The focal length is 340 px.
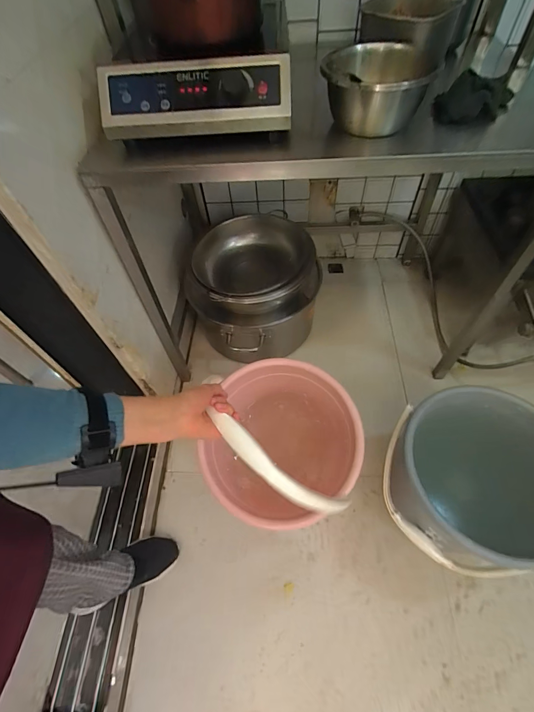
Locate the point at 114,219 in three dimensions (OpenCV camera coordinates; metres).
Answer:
(-0.308, -0.276, 0.691)

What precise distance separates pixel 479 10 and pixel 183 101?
77.8 cm

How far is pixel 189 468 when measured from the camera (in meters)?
1.04

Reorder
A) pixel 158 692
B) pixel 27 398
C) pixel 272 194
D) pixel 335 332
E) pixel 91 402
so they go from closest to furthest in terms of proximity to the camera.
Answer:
pixel 27 398, pixel 91 402, pixel 158 692, pixel 272 194, pixel 335 332

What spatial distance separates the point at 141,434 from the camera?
0.43 m

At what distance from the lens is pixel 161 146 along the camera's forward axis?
1.980ft

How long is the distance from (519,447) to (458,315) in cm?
58.1

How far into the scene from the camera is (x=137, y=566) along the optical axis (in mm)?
854

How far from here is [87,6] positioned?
685 mm

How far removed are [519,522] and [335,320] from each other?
866 mm

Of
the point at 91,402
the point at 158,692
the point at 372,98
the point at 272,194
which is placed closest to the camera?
the point at 91,402

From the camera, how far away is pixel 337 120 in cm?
60.6

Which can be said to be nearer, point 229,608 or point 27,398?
point 27,398

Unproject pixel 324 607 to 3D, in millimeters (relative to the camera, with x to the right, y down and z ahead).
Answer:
(142, 622, 843)

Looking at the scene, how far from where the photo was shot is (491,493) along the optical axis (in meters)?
0.76

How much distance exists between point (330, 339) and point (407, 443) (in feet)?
2.02

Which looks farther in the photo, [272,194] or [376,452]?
[272,194]

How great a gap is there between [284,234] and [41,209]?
0.68 meters

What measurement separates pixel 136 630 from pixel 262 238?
1.12 meters

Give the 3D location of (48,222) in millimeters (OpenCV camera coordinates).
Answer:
(-388, -238, 606)

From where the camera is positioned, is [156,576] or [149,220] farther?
[149,220]

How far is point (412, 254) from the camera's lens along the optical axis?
1414 mm

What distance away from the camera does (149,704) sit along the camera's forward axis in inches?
29.88
